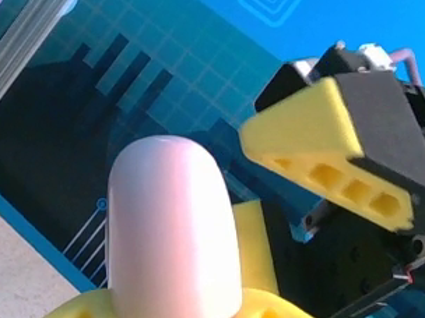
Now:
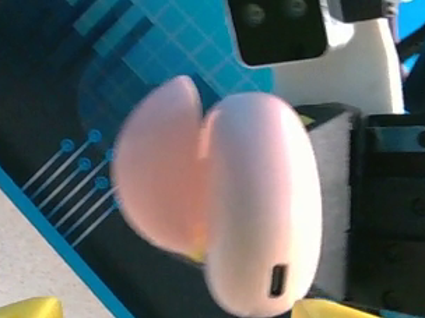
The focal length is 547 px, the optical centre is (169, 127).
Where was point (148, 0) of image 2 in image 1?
[165, 53]
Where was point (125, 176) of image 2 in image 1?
moved
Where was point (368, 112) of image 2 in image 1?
hidden
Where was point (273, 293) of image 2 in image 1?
moved
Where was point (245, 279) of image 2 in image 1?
moved
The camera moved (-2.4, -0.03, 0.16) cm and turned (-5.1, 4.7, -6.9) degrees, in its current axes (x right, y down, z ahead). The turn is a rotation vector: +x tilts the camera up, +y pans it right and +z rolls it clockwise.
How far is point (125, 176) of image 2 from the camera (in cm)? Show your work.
Same point in image 1: it moved, so can't triangulate
Estimated depth ≈ 12.5 cm
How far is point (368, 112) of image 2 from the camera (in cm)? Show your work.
Same point in image 1: hidden, so can't triangulate
Estimated depth ≈ 21.2 cm
